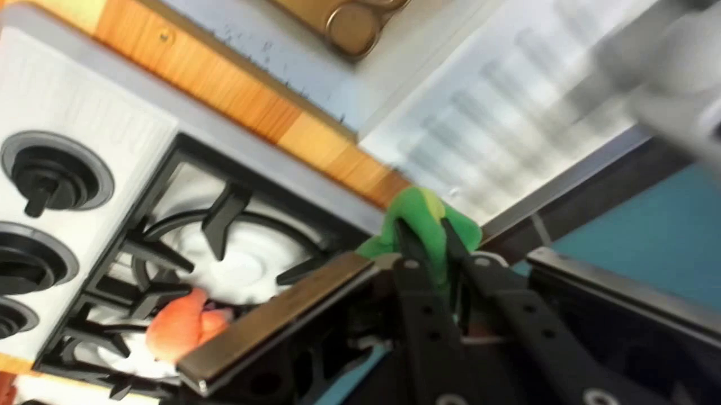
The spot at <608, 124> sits 211 mm from the camera.
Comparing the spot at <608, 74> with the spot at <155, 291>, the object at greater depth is the spot at <155, 291>.
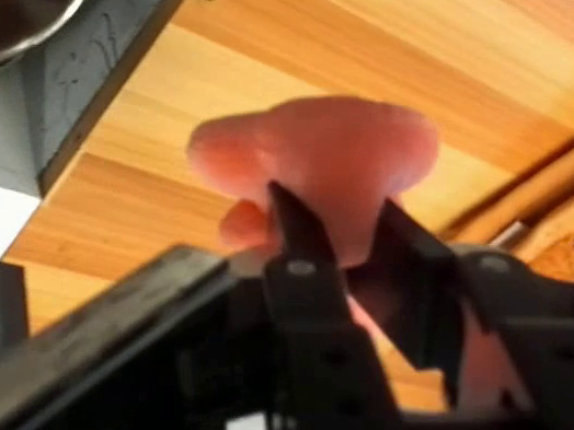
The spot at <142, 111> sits 278 mm from the camera.
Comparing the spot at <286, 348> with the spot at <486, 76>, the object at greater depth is the spot at <486, 76>.
